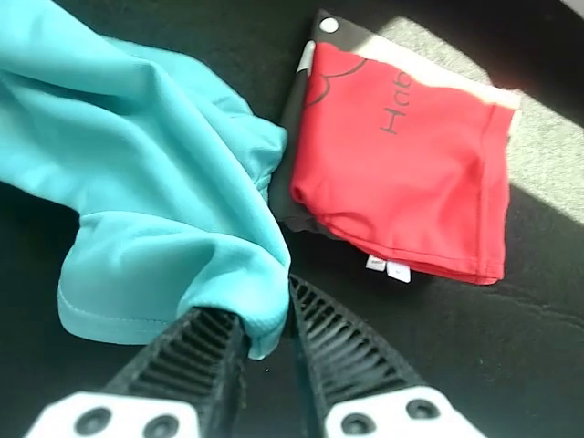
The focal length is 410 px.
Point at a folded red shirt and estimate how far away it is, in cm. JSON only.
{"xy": [411, 174], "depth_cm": 27.0}
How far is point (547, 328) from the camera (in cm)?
37.5
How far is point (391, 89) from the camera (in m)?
0.28
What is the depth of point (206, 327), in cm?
10.5
